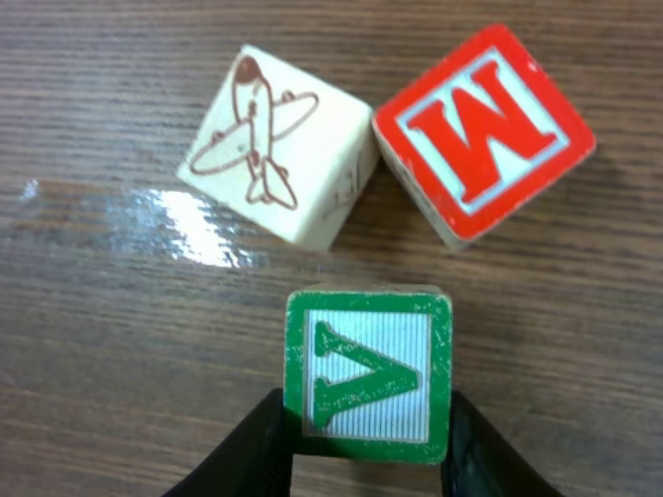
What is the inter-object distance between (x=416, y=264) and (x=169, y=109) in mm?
79

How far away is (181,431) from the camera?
121 millimetres

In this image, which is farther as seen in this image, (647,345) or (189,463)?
(189,463)

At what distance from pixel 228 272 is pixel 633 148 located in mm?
105

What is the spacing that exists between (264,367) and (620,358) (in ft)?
0.284

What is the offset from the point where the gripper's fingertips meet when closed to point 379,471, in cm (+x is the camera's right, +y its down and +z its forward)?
(0.4, 2.1, 1.5)

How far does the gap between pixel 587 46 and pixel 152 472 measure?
156 mm

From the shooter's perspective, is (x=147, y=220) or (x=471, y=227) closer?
(x=471, y=227)

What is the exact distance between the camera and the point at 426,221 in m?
0.110

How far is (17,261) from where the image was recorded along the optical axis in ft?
0.440

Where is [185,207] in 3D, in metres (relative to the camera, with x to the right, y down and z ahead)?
(-0.039, -0.011, 0.124)

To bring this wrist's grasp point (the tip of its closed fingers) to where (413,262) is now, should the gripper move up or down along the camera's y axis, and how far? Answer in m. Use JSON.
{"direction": "up", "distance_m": 0.031}

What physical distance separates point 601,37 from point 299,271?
9.4cm

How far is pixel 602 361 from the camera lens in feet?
0.327

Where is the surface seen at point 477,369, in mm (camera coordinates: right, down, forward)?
(35, 29, 106)

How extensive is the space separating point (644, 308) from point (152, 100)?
0.137 meters

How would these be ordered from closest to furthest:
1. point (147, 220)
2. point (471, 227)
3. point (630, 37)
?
point (471, 227), point (630, 37), point (147, 220)

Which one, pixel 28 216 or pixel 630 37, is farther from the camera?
pixel 28 216

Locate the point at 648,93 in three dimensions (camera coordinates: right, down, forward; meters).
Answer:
(0.076, -0.037, 0.100)

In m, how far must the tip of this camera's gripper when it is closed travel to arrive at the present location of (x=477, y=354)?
0.031

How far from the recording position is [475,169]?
7.9 centimetres

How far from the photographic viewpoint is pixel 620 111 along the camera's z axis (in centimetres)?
10.1

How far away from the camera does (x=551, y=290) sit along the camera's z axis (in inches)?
4.05

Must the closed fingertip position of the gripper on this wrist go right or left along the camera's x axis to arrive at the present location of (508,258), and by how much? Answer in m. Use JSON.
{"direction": "right", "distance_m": 0.035}

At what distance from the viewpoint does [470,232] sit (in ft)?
0.257

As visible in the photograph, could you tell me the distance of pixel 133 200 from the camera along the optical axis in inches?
5.01

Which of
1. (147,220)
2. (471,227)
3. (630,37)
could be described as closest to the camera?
(471,227)
